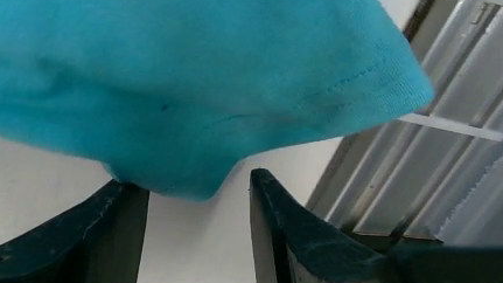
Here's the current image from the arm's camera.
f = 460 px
Prompt: lateral offset of the turquoise cloth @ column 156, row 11 from the gripper fingers?
Response: Left by 9 millimetres

Prompt: Quick check: fingertips to the turquoise cloth, along the approach axis, how far?
Response: 15 millimetres

